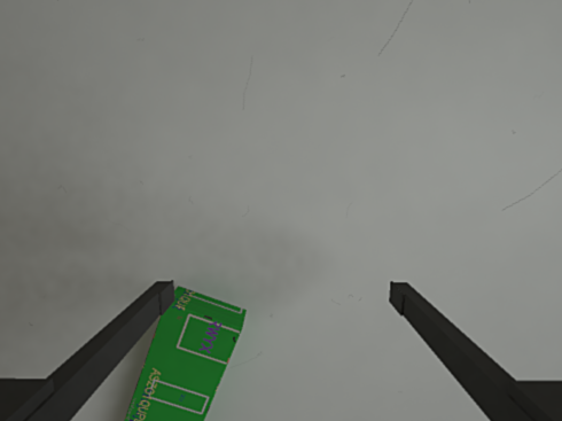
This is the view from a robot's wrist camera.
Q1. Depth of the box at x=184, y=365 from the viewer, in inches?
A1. 6.7 inches

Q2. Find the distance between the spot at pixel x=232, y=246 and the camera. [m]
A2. 0.179 meters

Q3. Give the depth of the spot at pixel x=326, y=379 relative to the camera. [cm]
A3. 19.8 centimeters

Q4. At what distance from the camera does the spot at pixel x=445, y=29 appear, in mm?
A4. 155 millimeters

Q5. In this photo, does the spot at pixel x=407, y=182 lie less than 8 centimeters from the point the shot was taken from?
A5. No

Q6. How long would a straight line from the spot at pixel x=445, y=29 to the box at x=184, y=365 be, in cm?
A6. 25.8 centimeters

